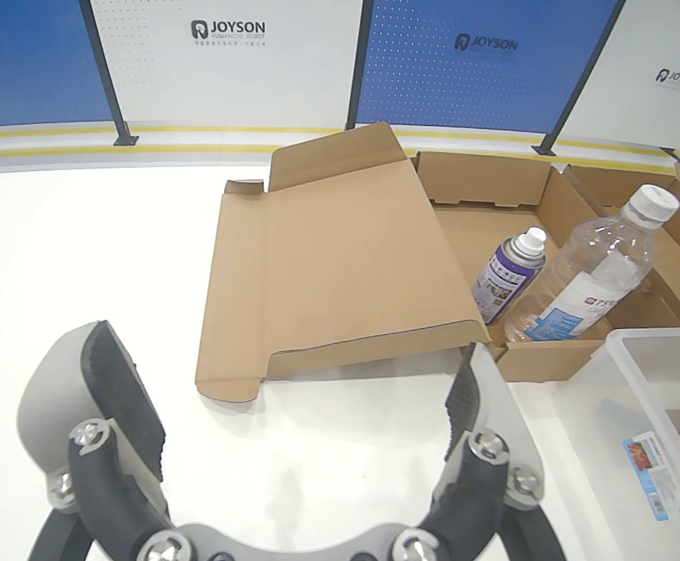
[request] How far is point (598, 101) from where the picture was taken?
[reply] 2.51 meters
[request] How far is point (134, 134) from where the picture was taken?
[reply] 2.18 meters
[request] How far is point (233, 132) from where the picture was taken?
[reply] 2.30 meters
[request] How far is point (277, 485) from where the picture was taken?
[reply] 0.26 meters
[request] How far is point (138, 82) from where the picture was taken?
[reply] 1.96 meters
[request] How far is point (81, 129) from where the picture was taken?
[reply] 2.07 meters
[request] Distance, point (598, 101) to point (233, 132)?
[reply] 2.39 meters
